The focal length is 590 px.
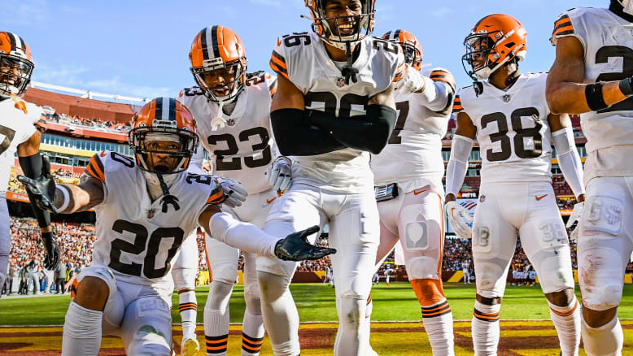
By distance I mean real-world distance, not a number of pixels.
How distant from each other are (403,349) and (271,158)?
360cm

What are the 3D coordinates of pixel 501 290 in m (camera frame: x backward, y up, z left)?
(-4.63, -0.91, -1.49)

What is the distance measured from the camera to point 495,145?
5.01 metres

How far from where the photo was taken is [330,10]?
12.0 ft

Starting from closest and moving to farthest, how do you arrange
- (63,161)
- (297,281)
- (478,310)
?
(478,310)
(297,281)
(63,161)

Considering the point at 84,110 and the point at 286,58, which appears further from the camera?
the point at 84,110

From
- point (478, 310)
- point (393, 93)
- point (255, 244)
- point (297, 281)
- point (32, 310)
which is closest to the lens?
point (255, 244)

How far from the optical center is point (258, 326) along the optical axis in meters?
4.58

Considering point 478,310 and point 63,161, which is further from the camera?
point 63,161

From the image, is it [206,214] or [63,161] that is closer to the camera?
[206,214]

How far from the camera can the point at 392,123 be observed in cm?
374

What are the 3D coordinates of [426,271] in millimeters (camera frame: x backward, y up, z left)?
(-4624, -745, -882)

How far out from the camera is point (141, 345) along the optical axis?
3.46 m

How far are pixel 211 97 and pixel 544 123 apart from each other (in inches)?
111

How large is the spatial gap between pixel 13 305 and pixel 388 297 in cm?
1209

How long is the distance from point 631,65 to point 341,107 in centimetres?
175

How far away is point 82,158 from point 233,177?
52.9 meters

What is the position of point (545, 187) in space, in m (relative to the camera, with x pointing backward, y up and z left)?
(-4.84, -0.08, -1.91)

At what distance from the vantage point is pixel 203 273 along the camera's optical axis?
35.1 meters

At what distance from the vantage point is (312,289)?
26.5 meters

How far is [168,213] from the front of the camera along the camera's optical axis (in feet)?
12.6

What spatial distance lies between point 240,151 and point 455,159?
2.11 metres

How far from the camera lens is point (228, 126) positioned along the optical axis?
4926mm
